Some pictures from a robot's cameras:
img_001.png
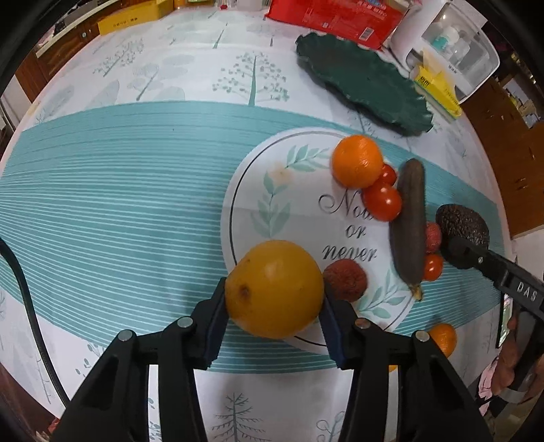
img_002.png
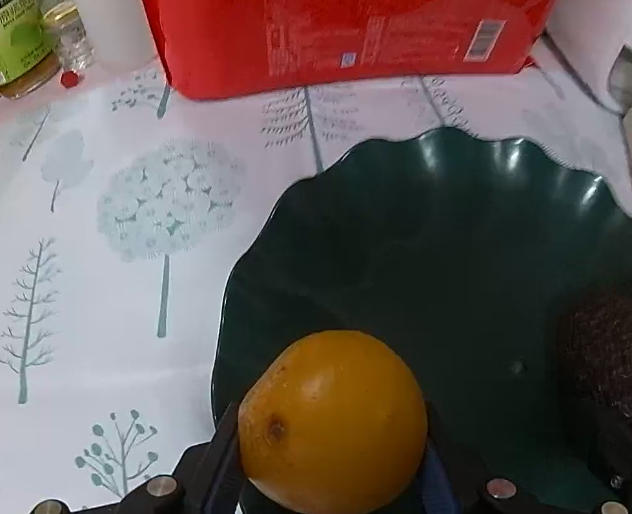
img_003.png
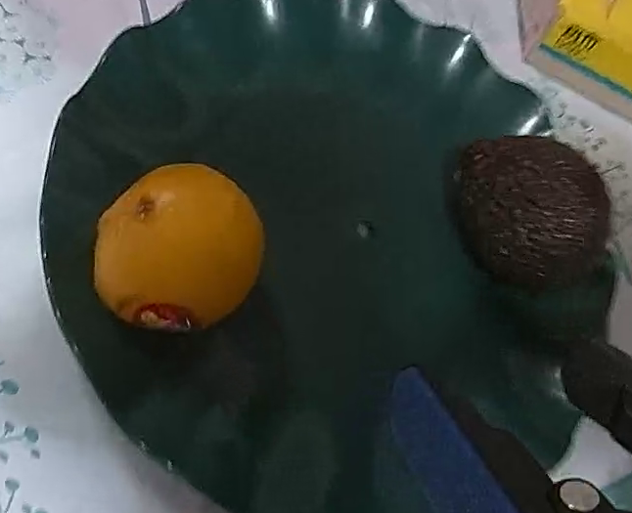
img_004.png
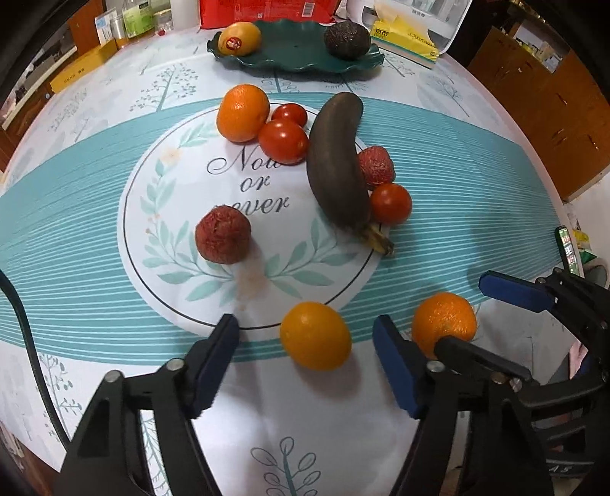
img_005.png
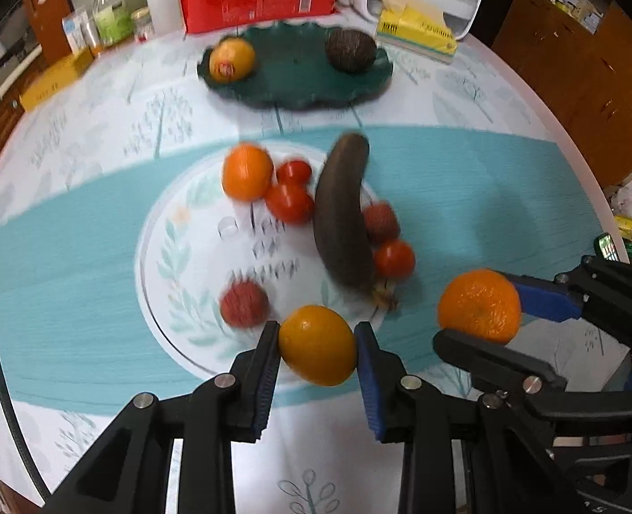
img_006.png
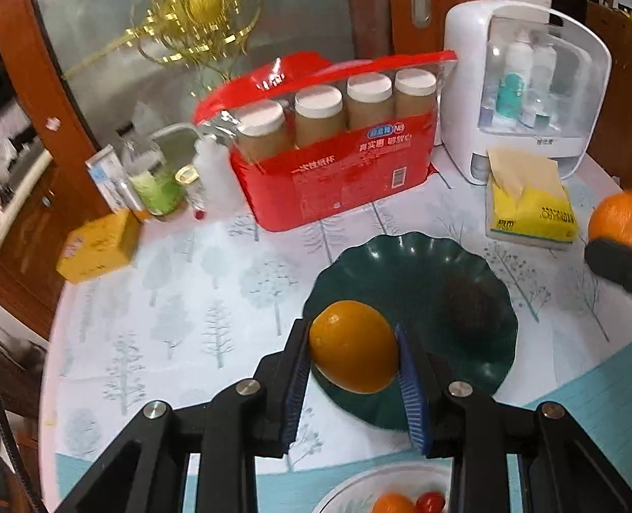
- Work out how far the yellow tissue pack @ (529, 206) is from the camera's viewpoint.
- It's roughly 33.7 centimeters from the lens.
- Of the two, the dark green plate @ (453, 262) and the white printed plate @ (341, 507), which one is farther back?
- Looks like the dark green plate.
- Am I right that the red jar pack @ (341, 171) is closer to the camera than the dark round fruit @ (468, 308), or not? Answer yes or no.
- no
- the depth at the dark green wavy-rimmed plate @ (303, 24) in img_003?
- Maybe 26.7 centimeters.
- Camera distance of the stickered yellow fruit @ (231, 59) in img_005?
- The depth is 23.3 centimeters.
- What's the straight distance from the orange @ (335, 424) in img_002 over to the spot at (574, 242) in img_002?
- It comes to 16.9 centimeters.
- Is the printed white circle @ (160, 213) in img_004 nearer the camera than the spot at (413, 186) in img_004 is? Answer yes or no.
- yes
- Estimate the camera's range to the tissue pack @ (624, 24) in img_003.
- Estimated at 30.2 centimeters.
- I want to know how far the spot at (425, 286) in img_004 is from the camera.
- 14.3 centimeters or so.
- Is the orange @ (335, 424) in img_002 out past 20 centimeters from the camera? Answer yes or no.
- no
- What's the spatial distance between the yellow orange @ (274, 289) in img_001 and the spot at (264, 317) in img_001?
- Roughly 1.4 centimeters in a straight line.
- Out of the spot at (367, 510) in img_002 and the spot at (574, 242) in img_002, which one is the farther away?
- That's the spot at (574, 242) in img_002.
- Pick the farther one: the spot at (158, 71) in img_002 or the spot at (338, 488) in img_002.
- The spot at (158, 71) in img_002 is deeper.
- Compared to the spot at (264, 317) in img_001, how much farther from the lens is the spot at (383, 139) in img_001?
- Roughly 12.0 centimeters.
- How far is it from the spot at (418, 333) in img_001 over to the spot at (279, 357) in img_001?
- Best guess: 9.8 centimeters.
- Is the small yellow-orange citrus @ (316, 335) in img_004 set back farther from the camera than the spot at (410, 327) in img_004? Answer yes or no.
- no
